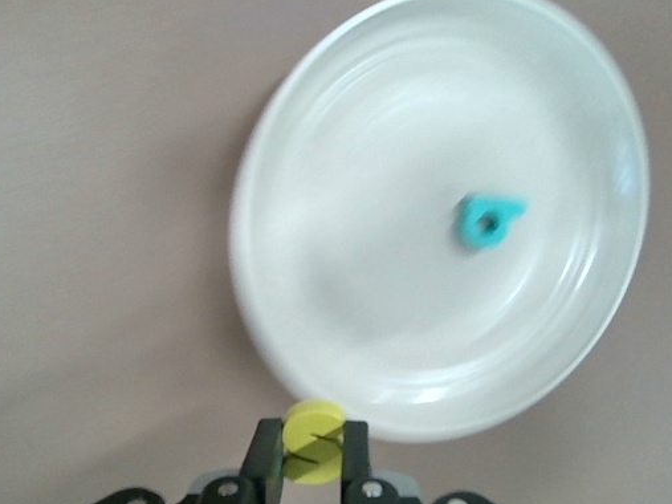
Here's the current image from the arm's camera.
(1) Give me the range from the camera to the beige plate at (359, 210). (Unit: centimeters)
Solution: The distance from the camera to the beige plate at (359, 210) is 23.0 centimeters.
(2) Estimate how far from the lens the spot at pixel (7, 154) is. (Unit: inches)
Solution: Along the camera's viewing axis, the spot at pixel (7, 154) is 7.6 inches out.
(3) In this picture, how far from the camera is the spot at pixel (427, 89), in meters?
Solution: From the lens, the spot at pixel (427, 89) is about 0.226 meters away.
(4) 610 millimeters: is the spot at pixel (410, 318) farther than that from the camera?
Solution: no
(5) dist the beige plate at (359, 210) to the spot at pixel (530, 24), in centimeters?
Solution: Going straight from the beige plate at (359, 210) to the spot at pixel (530, 24) covers 10.7 centimeters.
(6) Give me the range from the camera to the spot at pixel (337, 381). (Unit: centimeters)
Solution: Measured from the camera, the spot at pixel (337, 381) is 23.8 centimeters away.
